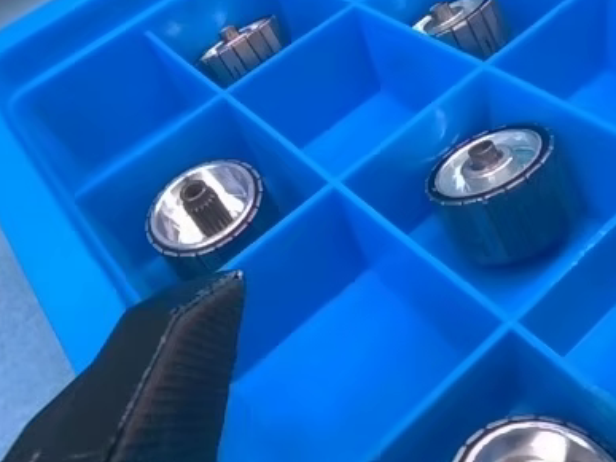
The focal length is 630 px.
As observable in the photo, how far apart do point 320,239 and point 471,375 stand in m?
0.058

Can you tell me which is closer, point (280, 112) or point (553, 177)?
point (553, 177)

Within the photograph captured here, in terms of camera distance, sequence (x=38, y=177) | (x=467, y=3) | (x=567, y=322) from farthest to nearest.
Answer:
(x=467, y=3) > (x=38, y=177) > (x=567, y=322)

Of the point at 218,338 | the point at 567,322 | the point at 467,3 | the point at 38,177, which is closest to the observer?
the point at 218,338

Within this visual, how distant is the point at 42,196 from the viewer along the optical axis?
160 millimetres

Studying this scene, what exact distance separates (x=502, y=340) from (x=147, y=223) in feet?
0.345

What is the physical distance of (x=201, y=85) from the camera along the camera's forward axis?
20.3 cm

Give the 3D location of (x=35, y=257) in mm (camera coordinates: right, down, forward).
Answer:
(-60, 6, 146)

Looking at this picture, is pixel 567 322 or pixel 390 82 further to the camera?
pixel 390 82

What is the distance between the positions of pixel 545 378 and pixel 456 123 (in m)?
0.080

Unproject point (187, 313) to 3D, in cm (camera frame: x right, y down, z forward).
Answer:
(-1.5, 1.0, 8.2)

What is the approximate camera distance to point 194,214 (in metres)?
0.177

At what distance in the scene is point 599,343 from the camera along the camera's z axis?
14.1 centimetres

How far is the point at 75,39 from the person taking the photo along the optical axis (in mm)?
209

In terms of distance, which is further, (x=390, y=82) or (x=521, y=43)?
(x=390, y=82)

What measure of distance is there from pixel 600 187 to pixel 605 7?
6.4cm

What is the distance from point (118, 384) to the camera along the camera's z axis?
70mm

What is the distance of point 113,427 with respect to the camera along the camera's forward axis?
6.4 cm

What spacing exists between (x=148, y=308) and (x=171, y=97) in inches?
6.17

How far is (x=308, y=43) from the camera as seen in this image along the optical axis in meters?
0.199

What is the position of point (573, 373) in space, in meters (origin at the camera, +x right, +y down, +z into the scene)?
(0.049, 0.026, 0.111)

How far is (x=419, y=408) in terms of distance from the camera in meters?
0.113

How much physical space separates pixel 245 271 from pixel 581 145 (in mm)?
90
